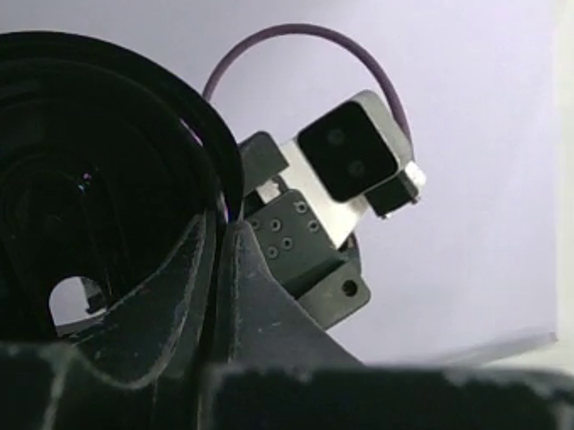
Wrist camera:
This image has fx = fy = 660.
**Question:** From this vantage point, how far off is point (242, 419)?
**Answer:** Roughly 3.3 centimetres

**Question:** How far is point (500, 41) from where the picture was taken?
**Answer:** Roughly 79.7 centimetres

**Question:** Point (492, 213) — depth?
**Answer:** Roughly 87.5 centimetres

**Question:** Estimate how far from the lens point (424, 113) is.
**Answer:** Roughly 81.5 centimetres

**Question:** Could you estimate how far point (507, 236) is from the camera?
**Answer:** Roughly 88.9 centimetres

